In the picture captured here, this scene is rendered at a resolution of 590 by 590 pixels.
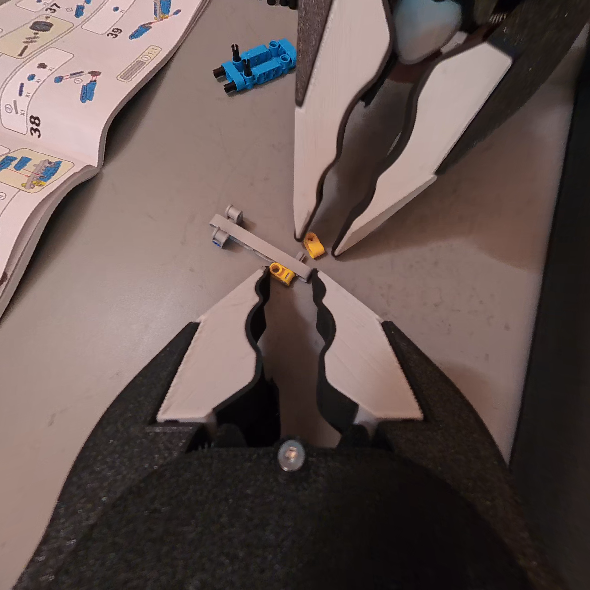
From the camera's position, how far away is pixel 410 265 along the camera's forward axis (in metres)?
0.162

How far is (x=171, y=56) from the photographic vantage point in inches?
7.47

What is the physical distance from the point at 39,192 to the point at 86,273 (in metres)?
0.051

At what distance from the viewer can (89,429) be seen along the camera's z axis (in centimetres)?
12.9

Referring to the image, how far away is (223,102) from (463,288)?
215mm

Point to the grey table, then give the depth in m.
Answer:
(159, 319), 0.145 m

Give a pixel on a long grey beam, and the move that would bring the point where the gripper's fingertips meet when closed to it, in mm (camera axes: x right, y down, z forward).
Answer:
(255,242), offset (-24, -17, -1)

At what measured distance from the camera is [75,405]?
0.132 metres

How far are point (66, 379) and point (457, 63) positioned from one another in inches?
9.04

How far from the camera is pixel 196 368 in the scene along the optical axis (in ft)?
0.247

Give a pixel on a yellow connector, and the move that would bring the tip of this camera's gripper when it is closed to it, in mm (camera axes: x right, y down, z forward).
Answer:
[281, 273], offset (-8, 2, -4)

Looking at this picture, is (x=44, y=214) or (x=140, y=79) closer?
(x=44, y=214)

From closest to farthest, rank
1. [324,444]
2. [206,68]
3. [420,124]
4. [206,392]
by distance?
[206,392], [420,124], [324,444], [206,68]

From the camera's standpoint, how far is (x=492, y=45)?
0.283 feet

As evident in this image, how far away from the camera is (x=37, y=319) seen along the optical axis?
0.141 m

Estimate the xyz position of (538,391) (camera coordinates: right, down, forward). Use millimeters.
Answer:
(136, 54, 139)

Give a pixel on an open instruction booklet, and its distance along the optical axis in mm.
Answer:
[64, 96], 161 mm

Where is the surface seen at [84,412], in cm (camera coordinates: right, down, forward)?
(-11.1, 6.2, 13.1)

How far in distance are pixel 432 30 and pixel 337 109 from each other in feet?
0.166

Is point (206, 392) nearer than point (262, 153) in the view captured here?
Yes

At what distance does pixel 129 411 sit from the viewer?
0.208 feet
